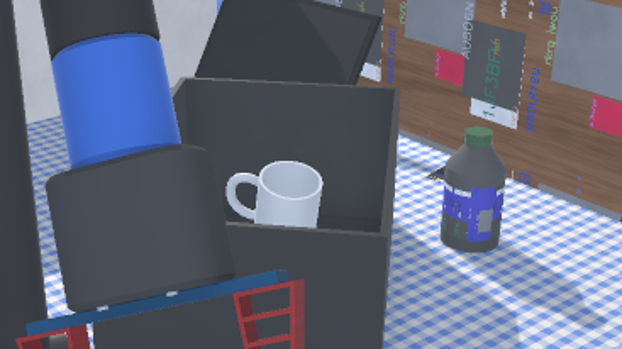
Could you estimate how far the mug seen at (282, 183) is from the camera in inches?
=> 44.2 in.
what depth is the bottle seen at (473, 195) at
Give it in inches.
=> 46.2 in.
Please report the distance between the lens and pixel (302, 55). Give it in inches.
=> 60.4 in.
Find the depth of pixel (383, 275). Give it in inches.
=> 34.4 in.
distance from camera to pixel (339, 151) in inches?
=> 48.8 in.
Checking: how far is pixel (366, 214) from my camera right now in inches?
=> 49.9 in.
